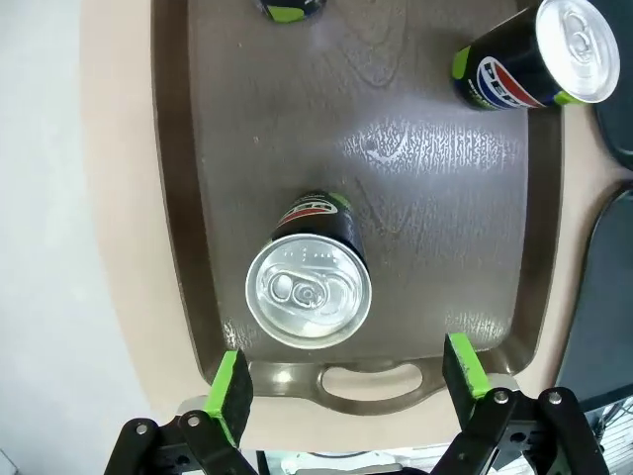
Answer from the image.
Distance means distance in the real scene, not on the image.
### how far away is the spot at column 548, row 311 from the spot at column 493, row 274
about 7.8 cm

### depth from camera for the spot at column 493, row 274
about 26.4 cm

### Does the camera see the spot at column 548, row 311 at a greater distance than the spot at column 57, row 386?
no

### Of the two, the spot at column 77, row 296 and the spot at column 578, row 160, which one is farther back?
the spot at column 77, row 296

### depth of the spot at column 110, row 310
about 30.2 cm

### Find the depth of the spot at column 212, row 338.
about 28.7 cm

